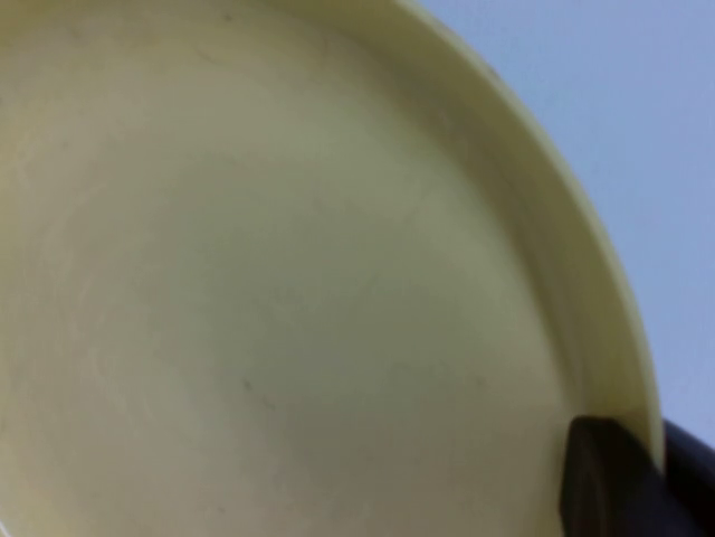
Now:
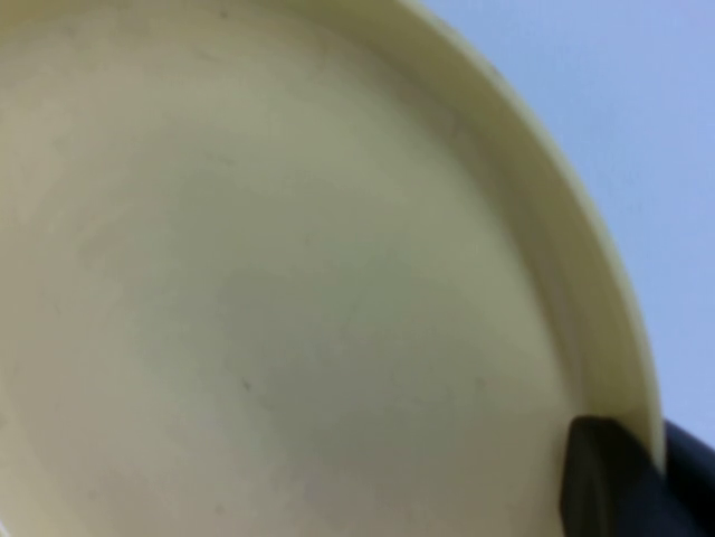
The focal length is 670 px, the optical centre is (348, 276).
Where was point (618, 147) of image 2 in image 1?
[571, 123]
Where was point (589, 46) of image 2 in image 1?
[544, 29]
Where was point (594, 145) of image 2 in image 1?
[550, 122]
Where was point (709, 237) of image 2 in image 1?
[655, 205]
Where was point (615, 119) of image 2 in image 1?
[568, 97]
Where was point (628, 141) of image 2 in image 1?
[580, 117]
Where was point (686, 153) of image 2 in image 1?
[633, 127]
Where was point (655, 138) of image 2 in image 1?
[605, 114]
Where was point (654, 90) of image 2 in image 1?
[603, 69]
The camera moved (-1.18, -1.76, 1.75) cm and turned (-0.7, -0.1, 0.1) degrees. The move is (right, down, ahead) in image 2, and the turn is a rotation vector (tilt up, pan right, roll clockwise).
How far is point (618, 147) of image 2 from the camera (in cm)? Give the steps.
Same point in image 1: (571, 123)
Lens distortion: small
With the camera's turn undone = (571, 123) rotated by (0.7, 0.1, -0.1) degrees = (573, 114)
Disparity in x = 573 - 618 = -45 px
Pixels from centre = 573 - 348 = 225 px
Depth = (focal length * move right - pixels from centre * move ahead) / disparity = (670 * (-1.18) - 225 * 1.75) / (-45) = (-790.6 - 393.75) / (-45) = -1184.35 / (-45) = 26.3 cm
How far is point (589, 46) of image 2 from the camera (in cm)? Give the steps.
Same point in image 1: (544, 29)
Lens distortion: small
With the camera's turn undone = (544, 29) rotated by (0.7, 0.1, -0.1) degrees = (546, 19)
Disparity in x = 546 - 589 = -43 px
Pixels from centre = 546 - 348 = 198 px
Depth = (focal length * move right - pixels from centre * move ahead) / disparity = (670 * (-1.18) - 198 * 1.75) / (-43) = (-790.6 - 346.5) / (-43) = -1137.1 / (-43) = 26.4 cm
